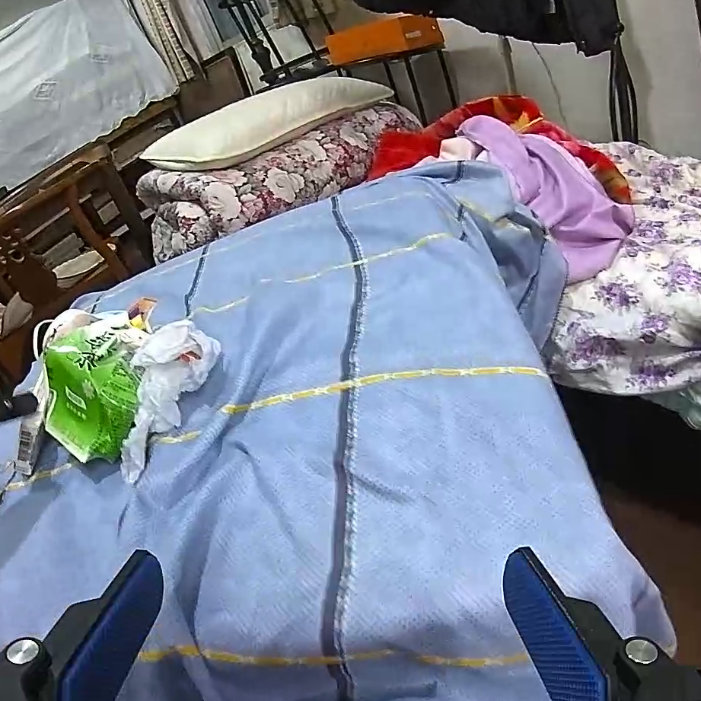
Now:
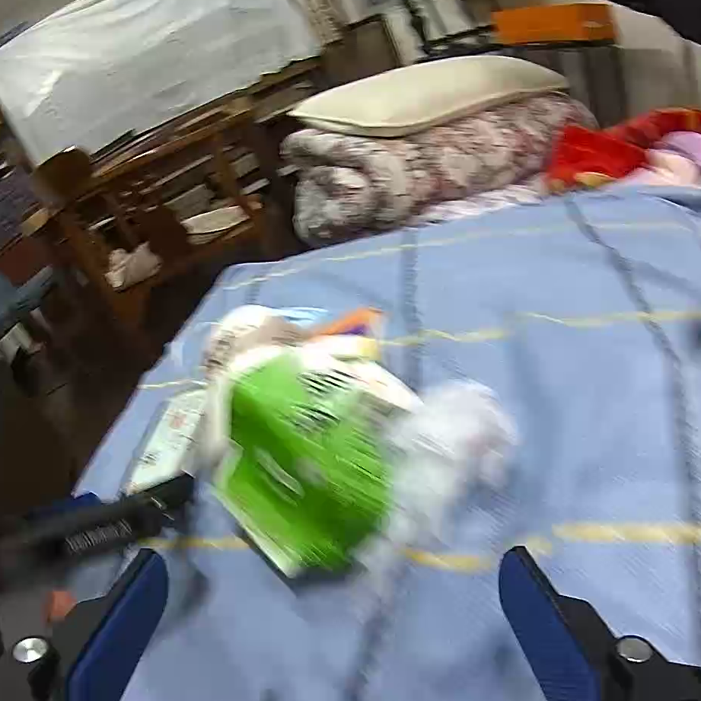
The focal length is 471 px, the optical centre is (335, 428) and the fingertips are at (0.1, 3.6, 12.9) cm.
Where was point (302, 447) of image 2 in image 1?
[83, 376]
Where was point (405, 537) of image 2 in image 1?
[145, 421]
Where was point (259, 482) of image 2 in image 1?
[68, 410]
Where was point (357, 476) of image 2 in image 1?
[114, 387]
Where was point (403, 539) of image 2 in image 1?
[145, 423]
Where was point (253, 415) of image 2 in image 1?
[57, 365]
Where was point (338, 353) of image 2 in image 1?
[115, 325]
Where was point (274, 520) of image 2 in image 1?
[76, 432]
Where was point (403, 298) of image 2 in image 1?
[189, 293]
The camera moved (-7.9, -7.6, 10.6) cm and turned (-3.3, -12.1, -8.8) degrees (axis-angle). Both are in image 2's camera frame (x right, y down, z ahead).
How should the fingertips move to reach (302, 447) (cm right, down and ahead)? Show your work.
Same point in image 1: (83, 376)
Lens distortion: too large to triangulate
Depth ~ 18.0 cm
Right of the camera = (x - centre x) * depth / focal length = (302 - 335) * 18.0 / 471 = -1.3 cm
Down from the camera = (y - centre y) * depth / focal length = (447 - 428) * 18.0 / 471 = 0.7 cm
Offset = (right, down, depth) - fingertips = (-1.3, 0.7, 18.0) - (0.1, 3.6, 12.9) = (-1.4, -2.9, 5.1) cm
Is that point where the fingertips would close? no
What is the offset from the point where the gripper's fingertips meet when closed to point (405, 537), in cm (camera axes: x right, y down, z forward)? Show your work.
Same point in image 1: (145, 421)
Lens distortion: small
With the camera's turn undone = (145, 421) rotated by (3.3, 12.1, 8.8) degrees = (257, 375)
Disparity in y = 375 - 537 = -162 px
Pixels from centre = 375 - 428 = -53 px
Depth = (focal length * move down - pixels from centre * move ahead) / disparity = (471 * (-7.6) - (-53) * 10.6) / (-162) = (-3579.6 - (-561.8)) / (-162) = -3017.8 / (-162) = 18.6 cm
Right of the camera = (x - centre x) * depth / focal length = (405 - 335) * 18.6 / 471 = 2.8 cm
Down from the camera = (y - centre y) * depth / focal length = (537 - 428) * 18.6 / 471 = 4.3 cm
Offset = (right, down, depth) - fingertips = (2.8, 4.3, 18.6) - (0.1, 3.6, 12.9) = (2.7, 0.7, 5.7) cm
Is that point where the fingertips would close? no
